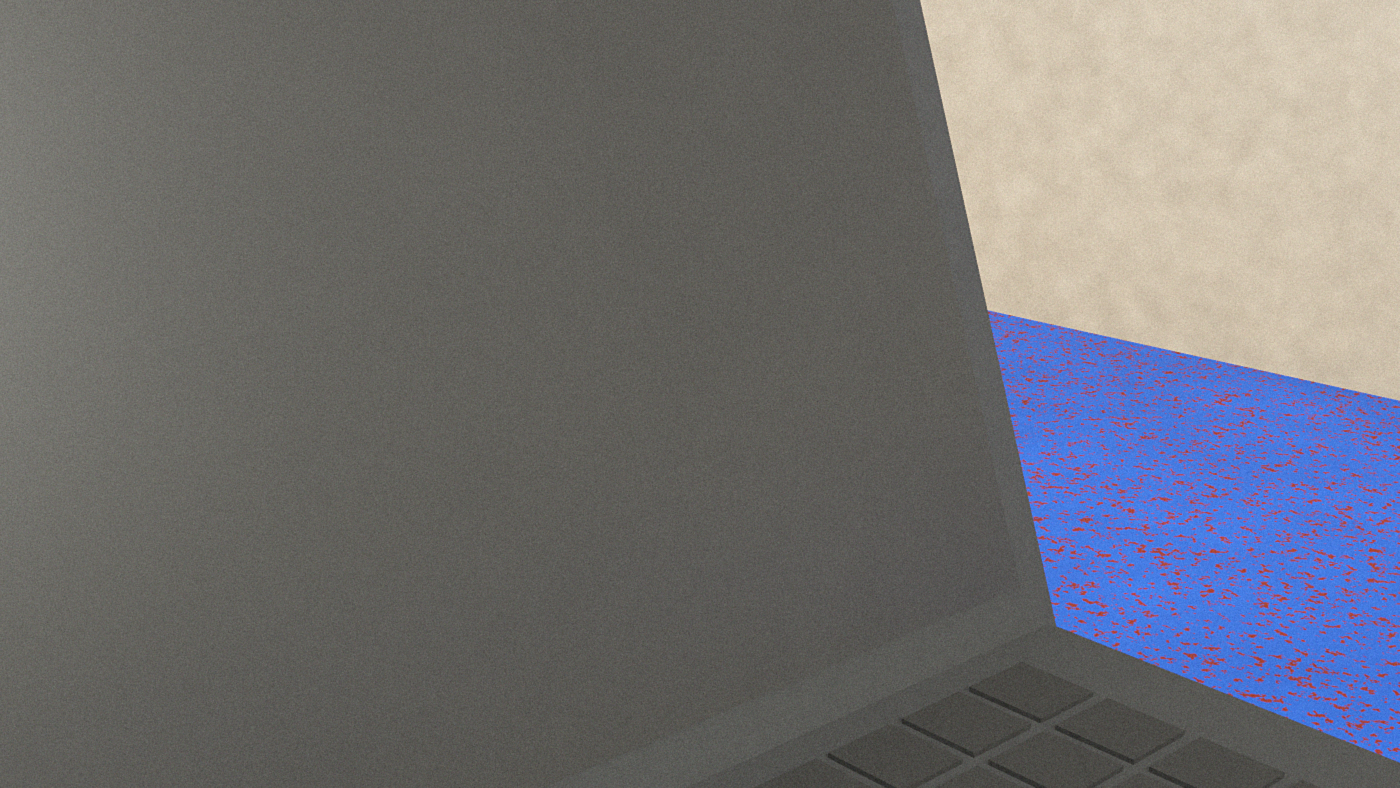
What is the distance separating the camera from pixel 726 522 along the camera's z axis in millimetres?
294

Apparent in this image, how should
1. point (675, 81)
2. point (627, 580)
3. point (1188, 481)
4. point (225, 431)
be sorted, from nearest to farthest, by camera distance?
1. point (225, 431)
2. point (627, 580)
3. point (675, 81)
4. point (1188, 481)

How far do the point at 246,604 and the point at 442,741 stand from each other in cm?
3.7

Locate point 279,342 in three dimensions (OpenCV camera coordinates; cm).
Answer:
(-5.9, -0.7, 24.4)

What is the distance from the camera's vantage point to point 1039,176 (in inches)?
127.77

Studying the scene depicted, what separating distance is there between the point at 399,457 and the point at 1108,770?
0.129 m

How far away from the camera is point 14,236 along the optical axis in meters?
0.221

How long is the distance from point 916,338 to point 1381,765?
11.1 cm

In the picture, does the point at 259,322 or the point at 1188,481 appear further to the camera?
the point at 1188,481

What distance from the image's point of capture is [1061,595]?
391 mm

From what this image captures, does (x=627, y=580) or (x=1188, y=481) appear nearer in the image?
(x=627, y=580)

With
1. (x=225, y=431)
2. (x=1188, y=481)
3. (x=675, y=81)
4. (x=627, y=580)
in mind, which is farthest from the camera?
(x=1188, y=481)

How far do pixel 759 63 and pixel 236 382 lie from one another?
120mm

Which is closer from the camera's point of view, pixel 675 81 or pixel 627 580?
pixel 627 580

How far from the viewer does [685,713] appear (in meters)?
0.283

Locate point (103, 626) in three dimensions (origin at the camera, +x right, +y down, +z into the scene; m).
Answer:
(-0.076, 0.030, 0.222)

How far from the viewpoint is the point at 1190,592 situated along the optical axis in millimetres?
395

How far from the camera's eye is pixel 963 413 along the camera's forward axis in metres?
0.338

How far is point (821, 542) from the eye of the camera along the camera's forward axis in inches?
12.14

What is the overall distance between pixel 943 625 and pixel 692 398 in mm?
72

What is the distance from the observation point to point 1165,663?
360mm

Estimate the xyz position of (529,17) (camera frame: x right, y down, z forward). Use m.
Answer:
(-0.027, -0.061, 0.280)

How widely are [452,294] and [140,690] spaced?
0.075 metres
